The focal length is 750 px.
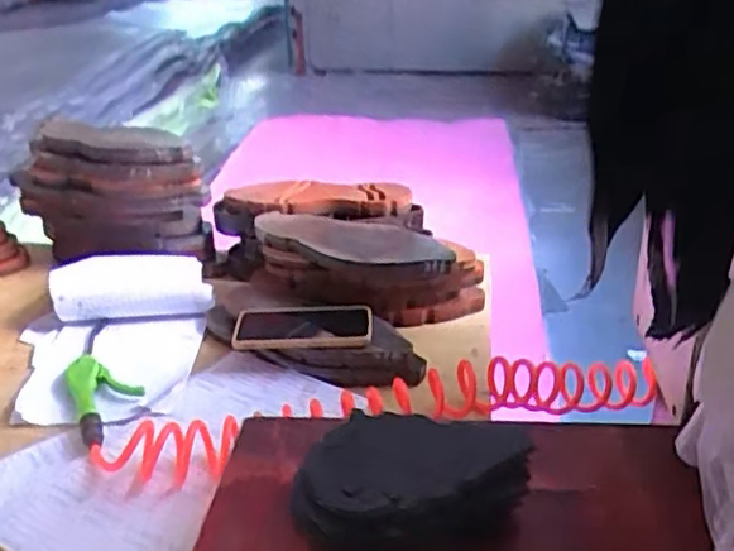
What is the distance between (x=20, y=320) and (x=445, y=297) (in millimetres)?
583

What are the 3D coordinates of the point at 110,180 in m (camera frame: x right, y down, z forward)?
(-0.352, -0.131, 1.033)

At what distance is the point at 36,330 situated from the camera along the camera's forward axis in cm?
99.5

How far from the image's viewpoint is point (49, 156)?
42.60 inches

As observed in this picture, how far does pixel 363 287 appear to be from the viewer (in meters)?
0.991

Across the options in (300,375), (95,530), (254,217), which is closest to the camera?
(95,530)

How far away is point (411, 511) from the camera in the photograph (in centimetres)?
49.1

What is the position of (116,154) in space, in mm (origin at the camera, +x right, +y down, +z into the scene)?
(-343, -165, 1033)

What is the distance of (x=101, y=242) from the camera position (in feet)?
3.663

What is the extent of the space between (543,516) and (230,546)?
0.241 meters

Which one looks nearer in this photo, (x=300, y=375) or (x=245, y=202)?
(x=300, y=375)

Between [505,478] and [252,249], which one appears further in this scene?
[252,249]

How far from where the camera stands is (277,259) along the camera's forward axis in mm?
1021

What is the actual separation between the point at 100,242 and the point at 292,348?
0.403 metres

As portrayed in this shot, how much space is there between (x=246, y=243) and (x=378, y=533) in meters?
0.686

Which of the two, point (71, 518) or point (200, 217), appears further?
point (200, 217)

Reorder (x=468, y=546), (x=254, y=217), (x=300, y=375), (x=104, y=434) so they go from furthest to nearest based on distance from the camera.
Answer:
1. (x=254, y=217)
2. (x=300, y=375)
3. (x=104, y=434)
4. (x=468, y=546)

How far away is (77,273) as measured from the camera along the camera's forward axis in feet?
3.299

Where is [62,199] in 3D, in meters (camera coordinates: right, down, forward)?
(-0.443, -0.111, 1.091)

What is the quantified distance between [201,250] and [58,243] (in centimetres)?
23.2

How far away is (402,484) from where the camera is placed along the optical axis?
50.5 cm

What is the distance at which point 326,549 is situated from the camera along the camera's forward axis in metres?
0.536

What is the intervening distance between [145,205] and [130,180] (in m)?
0.044
